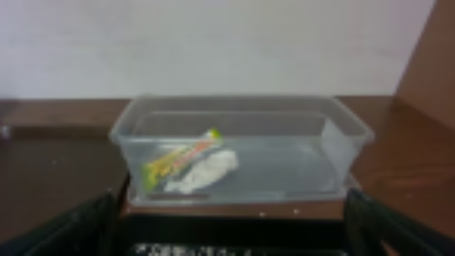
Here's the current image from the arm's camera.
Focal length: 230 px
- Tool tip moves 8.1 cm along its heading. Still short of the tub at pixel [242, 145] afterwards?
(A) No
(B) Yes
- (B) Yes
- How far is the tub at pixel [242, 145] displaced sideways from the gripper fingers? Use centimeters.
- 1.8 cm right
